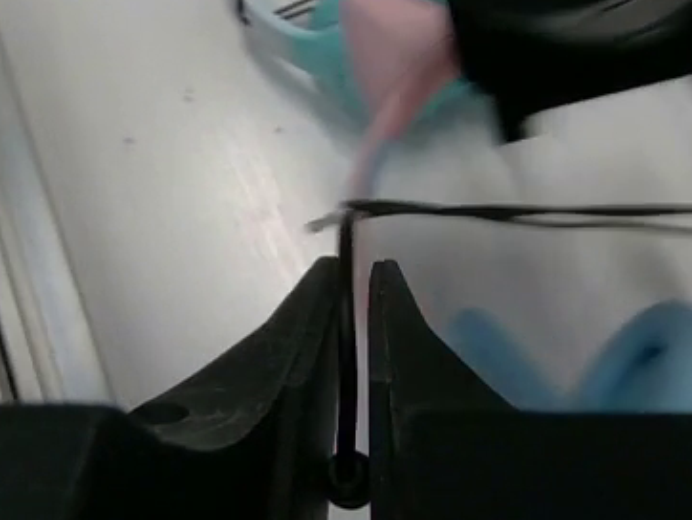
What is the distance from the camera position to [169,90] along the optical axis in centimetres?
40.4

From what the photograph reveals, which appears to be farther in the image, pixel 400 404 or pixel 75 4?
pixel 75 4

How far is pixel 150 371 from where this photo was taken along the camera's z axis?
0.360 metres

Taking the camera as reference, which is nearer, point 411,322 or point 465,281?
point 411,322

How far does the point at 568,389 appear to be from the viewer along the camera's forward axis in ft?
1.190

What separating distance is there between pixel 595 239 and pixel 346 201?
0.131 m

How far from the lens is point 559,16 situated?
91 mm

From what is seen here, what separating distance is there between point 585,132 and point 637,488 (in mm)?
402

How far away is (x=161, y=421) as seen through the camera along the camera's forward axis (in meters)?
0.074

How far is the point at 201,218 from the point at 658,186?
24.4 centimetres

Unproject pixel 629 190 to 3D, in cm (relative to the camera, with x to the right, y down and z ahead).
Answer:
(15.4, -3.8, 39.7)

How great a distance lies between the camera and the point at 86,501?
3.3 cm

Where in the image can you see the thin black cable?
[496, 213]

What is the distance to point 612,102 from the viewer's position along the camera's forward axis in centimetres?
41.3

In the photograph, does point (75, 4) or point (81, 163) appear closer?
point (81, 163)

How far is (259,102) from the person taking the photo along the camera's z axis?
0.404 meters

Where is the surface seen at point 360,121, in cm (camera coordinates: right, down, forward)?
(0.8, -7.5, 40.2)

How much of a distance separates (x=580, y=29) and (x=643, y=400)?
0.220 meters
